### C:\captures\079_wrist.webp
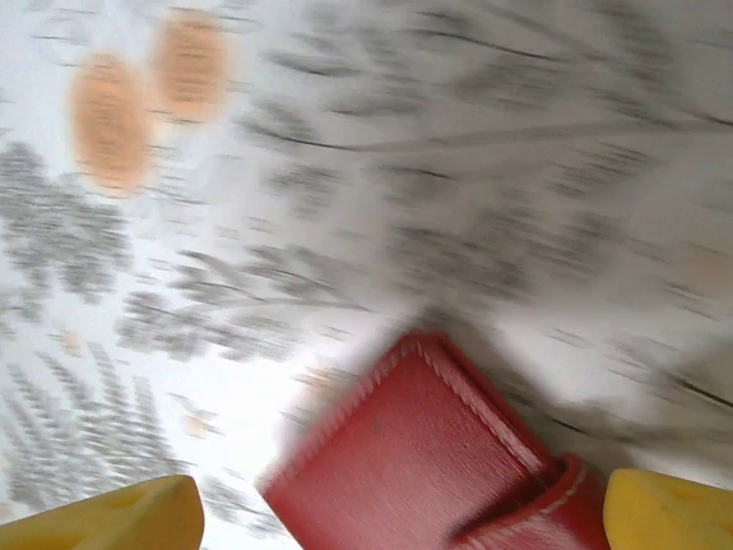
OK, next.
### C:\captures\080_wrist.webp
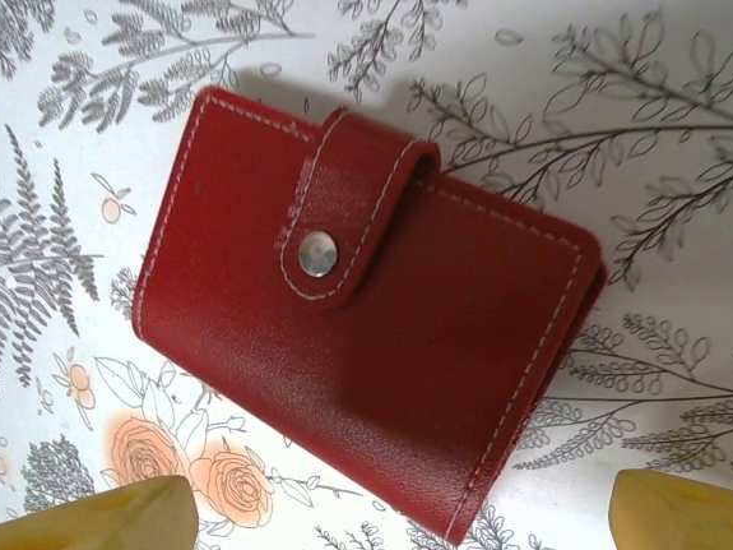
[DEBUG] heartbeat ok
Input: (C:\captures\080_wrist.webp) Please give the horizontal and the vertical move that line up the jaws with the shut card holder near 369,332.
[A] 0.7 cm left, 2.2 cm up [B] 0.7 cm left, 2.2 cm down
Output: A
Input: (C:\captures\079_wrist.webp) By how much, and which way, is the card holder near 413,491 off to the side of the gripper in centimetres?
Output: 0.3 cm right
